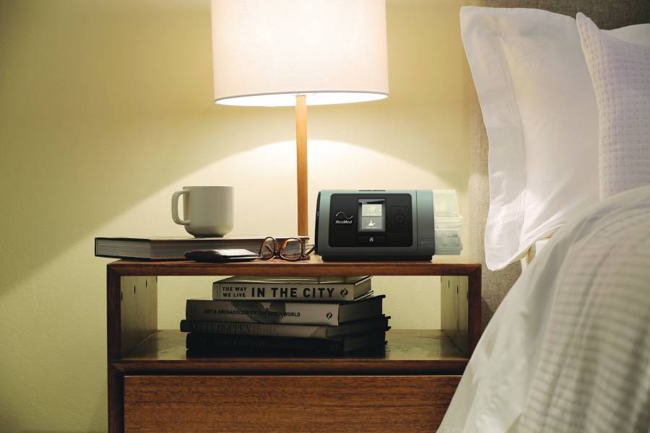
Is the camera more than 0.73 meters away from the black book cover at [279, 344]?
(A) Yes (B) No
A
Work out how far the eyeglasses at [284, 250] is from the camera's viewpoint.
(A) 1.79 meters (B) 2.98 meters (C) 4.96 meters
A
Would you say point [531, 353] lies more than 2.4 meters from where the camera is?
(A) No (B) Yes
A
